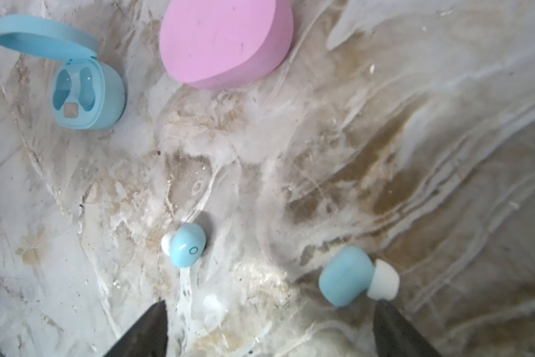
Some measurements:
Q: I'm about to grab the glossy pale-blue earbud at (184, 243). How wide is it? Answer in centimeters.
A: Around 2.0 centimeters
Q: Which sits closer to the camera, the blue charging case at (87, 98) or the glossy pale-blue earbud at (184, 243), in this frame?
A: The glossy pale-blue earbud
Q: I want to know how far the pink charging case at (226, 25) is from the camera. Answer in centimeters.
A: Around 10.3 centimeters
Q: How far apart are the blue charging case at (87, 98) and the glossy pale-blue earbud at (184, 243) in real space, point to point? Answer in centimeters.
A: Around 10.7 centimeters
